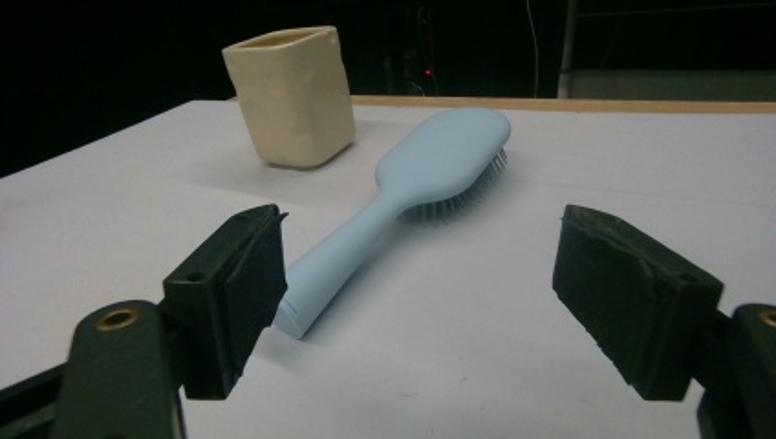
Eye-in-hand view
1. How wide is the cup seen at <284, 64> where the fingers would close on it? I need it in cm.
9.6 cm
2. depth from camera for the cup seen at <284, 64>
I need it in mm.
304 mm
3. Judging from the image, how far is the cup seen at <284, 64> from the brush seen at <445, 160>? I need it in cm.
15.1 cm
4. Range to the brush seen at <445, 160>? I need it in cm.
25.2 cm
